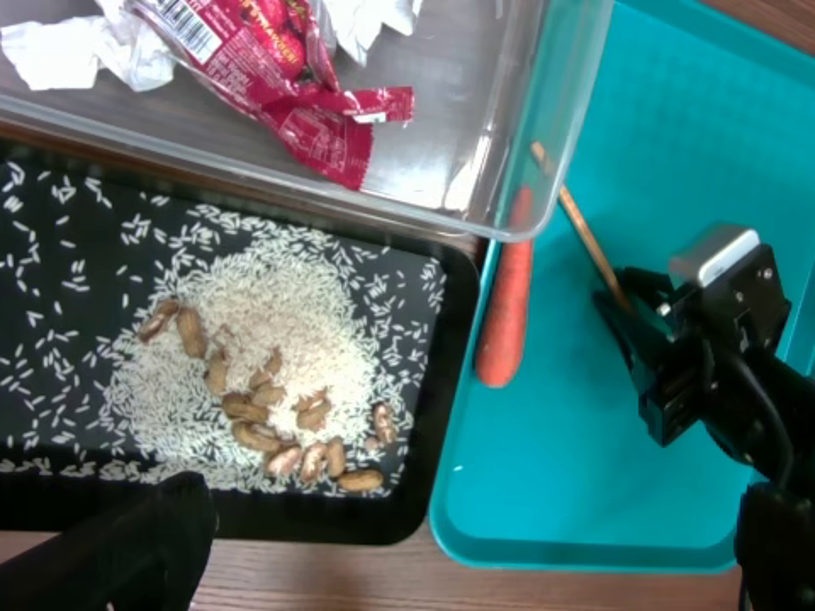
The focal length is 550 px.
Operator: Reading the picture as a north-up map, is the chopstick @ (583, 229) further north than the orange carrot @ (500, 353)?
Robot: yes
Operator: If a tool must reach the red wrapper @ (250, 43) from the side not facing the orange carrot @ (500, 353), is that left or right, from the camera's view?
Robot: left
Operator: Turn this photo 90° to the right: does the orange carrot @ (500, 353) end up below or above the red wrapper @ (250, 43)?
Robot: below
